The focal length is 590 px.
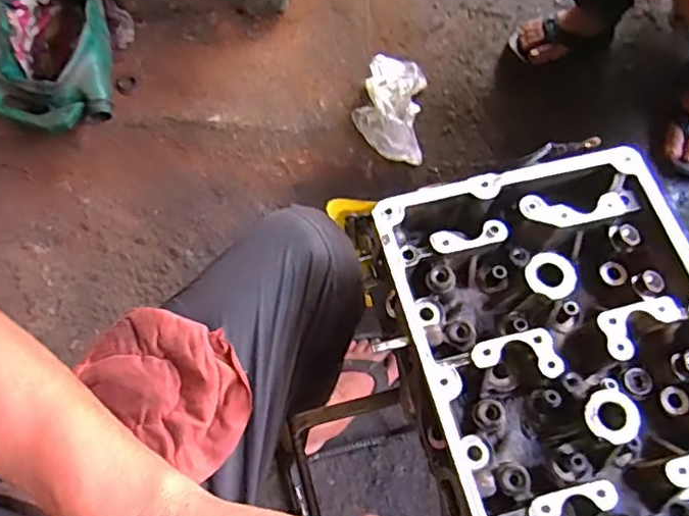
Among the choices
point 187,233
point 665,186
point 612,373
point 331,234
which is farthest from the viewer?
point 665,186

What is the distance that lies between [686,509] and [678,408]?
7.0 cm

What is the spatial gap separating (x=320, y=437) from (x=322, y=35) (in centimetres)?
76.6

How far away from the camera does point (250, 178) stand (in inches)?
42.81

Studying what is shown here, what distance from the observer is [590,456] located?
0.424 meters

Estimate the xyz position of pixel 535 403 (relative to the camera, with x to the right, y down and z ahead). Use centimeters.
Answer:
(14.4, 11.1, 45.6)

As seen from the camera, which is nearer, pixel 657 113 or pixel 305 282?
pixel 305 282

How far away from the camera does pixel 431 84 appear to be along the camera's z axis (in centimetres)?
119.5

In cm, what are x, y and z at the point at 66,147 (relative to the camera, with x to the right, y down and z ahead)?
(-51.2, -20.4, 106.8)

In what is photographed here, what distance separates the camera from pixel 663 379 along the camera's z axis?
44.8 cm

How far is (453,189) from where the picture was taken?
47.1 cm

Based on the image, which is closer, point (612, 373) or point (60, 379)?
point (60, 379)

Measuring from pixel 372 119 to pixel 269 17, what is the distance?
30.7cm

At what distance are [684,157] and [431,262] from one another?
35.85 inches

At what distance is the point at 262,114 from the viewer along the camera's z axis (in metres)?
1.090

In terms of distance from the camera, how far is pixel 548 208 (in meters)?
0.469

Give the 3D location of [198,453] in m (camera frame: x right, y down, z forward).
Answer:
(-0.114, 0.153, 0.448)

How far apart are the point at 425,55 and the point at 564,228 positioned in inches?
33.76

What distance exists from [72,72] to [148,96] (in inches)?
5.92

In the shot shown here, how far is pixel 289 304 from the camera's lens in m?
0.496

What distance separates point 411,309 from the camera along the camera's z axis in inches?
16.88

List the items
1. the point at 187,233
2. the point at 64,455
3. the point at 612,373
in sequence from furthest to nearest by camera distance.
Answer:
the point at 187,233, the point at 612,373, the point at 64,455

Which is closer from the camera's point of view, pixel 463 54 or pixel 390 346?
pixel 390 346
